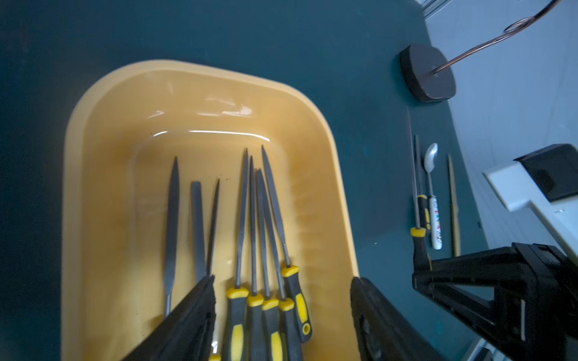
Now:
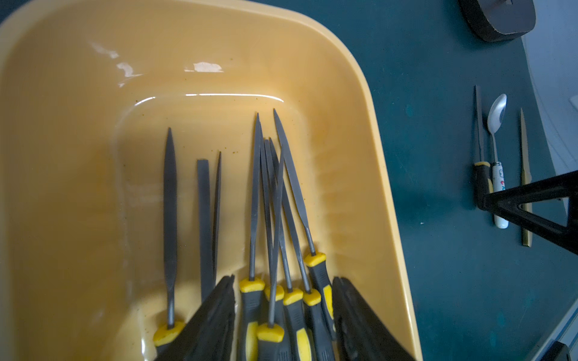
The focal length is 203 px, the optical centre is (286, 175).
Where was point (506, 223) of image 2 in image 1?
[440, 245]
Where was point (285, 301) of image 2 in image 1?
[264, 307]
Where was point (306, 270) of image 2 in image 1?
[282, 280]
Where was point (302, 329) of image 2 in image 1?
[276, 333]
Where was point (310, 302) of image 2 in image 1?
[284, 308]
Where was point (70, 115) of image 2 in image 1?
[112, 147]
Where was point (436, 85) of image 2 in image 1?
[386, 133]
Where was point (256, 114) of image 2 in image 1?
[246, 148]
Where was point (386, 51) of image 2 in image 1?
[348, 105]
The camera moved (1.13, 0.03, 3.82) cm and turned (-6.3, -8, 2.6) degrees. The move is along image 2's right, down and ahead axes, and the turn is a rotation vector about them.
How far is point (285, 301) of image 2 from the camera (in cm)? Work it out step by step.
Same point in image 1: (264, 307)
Lens distortion: small, but non-square pixels can throw off triangulation
Depth by eye ≈ 14.5 cm
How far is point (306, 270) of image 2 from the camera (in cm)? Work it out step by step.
Same point in image 1: (282, 280)
Lens distortion: small, but non-square pixels can throw off triangulation
Depth by eye ≈ 15.7 cm
